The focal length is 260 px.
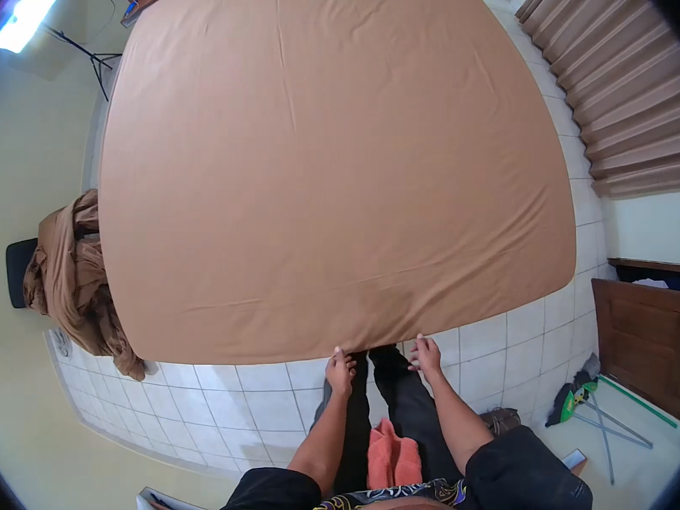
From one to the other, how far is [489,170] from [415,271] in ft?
1.210

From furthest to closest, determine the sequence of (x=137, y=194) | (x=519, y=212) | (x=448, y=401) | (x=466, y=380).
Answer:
1. (x=466, y=380)
2. (x=137, y=194)
3. (x=519, y=212)
4. (x=448, y=401)

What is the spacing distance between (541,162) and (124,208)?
1478 mm

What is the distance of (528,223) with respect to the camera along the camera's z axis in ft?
2.097

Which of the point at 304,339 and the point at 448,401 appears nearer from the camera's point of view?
the point at 448,401

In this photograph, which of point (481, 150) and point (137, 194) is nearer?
point (481, 150)

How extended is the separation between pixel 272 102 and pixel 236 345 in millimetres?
757

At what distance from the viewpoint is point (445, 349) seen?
1241mm

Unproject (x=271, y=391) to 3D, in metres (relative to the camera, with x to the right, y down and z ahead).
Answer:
(-0.373, 0.742, 1.256)

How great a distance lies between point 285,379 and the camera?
1.249 meters

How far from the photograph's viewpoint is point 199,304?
2.402 feet

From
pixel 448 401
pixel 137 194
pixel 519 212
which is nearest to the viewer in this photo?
pixel 448 401

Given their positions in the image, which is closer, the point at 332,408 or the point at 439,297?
the point at 332,408

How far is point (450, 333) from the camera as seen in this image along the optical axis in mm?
1223

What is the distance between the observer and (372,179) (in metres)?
0.665

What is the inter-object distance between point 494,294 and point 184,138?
3.551 feet

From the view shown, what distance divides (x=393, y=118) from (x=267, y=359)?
2.632 ft

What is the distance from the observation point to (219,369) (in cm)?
124.5

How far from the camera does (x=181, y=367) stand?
49.39 inches

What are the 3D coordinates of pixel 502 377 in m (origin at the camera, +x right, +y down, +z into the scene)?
(0.949, 0.716, 1.189)

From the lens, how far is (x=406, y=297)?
27.35 inches

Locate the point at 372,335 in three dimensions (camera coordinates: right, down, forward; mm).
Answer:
(92, 229, 718)

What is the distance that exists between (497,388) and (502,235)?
111.2cm
